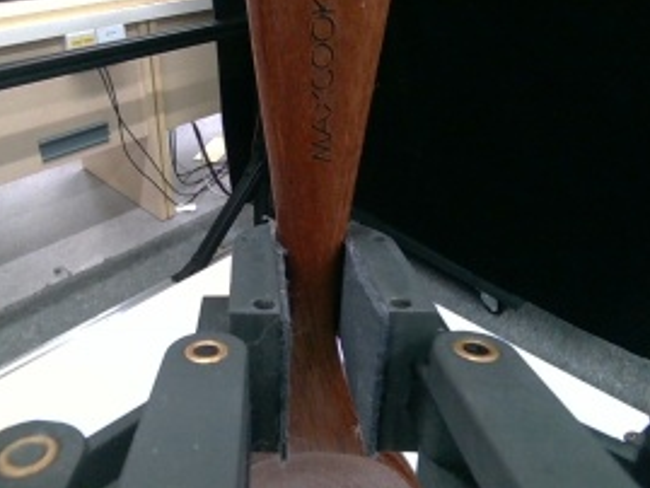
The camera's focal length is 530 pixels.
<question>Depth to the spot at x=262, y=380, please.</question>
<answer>79 millimetres</answer>
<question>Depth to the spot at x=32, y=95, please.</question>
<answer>1284 millimetres</answer>
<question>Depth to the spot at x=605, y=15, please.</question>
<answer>819 millimetres</answer>
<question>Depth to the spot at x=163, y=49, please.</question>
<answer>1159 millimetres</answer>
